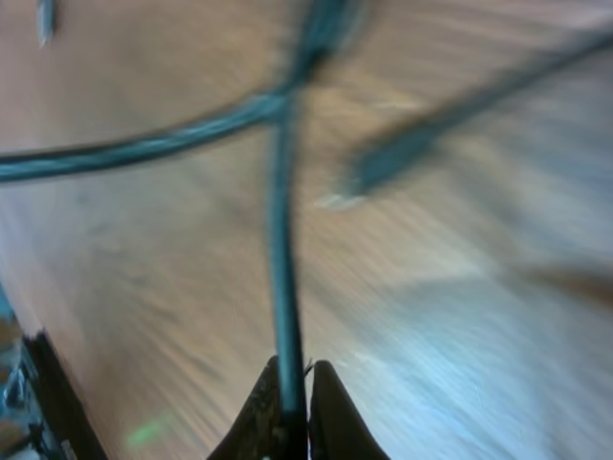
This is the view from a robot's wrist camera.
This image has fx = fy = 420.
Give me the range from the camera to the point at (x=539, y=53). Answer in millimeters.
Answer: 98
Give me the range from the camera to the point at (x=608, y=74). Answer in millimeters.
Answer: 89
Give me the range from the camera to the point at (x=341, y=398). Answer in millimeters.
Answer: 73
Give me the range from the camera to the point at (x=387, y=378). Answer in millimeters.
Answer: 142
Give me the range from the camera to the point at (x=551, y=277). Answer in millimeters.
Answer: 103
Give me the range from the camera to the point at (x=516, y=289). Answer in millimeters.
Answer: 109
